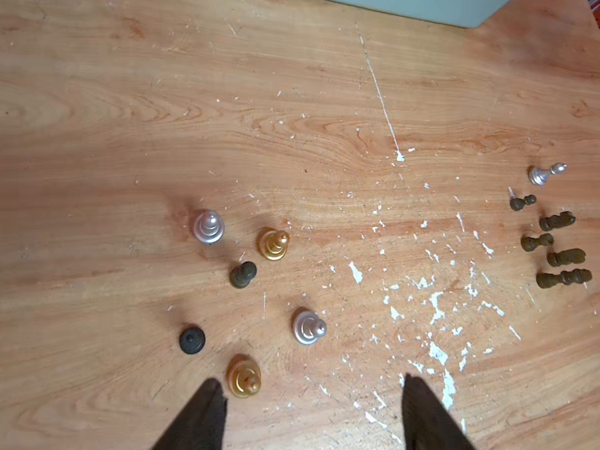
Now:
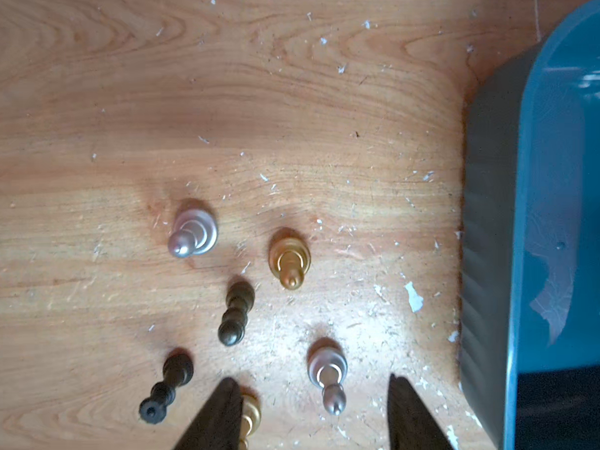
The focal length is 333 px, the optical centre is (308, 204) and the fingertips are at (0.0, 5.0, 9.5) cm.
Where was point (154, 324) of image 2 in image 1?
[172, 304]
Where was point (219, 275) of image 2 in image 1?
[223, 262]
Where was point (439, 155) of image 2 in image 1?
[353, 182]
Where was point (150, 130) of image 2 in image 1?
[176, 166]
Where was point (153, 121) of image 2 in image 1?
[179, 161]
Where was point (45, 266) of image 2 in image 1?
[86, 261]
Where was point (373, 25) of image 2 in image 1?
[306, 116]
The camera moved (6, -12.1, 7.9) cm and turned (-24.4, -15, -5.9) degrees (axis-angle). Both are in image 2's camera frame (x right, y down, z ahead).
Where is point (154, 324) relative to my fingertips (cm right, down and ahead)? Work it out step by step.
In image 1: (172, 304)
Lens distortion: small
Without the rotation = (172, 304) rotated by (24.4, 15, 5.9) degrees = (267, 148)
Shift in y = 148 − 324 = -176 px
Pixels from centre = 148 − 204 = -56 px
Depth = (focal length × move down − pixels from centre × move ahead) ÷ shift = (333 × (-12.1) − (-56) × 7.9) ÷ (-176) = (-4029.3 − (-442.4)) ÷ (-176) = -3586.9 ÷ (-176) = 20.4 cm
Right of the camera ≈ -9.5 cm
Down from the camera ≈ 6.9 cm
From the fingertips = (right, down, depth) − fingertips = (-9.5, 6.9, 20.4) − (0.0, 5.0, 9.5) = (-9.5, 1.9, 10.9) cm
Between the fingers? no
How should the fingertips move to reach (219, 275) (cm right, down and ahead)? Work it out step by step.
In image 1: (223, 262)
Lens distortion: small
Without the rotation = (223, 262) rotated by (24.4, 15, 5.9) degrees = (314, 113)
Shift in y = 113 − 275 = -162 px
Pixels from centre = 113 − 204 = -91 px
Depth = (focal length × move down − pixels from centre × move ahead) ÷ shift = (333 × (-12.1) − (-91) × 7.9) ÷ (-162) = (-4029.3 − (-718.9)) ÷ (-162) = -3310.4 ÷ (-162) = 20.4 cm
Right of the camera ≈ -5.4 cm
Down from the camera ≈ 4.0 cm
From the fingertips = (right, down, depth) − fingertips = (-5.4, 4.0, 20.4) − (0.0, 5.0, 9.5) = (-5.4, -1.0, 10.9) cm
Between the fingers? no
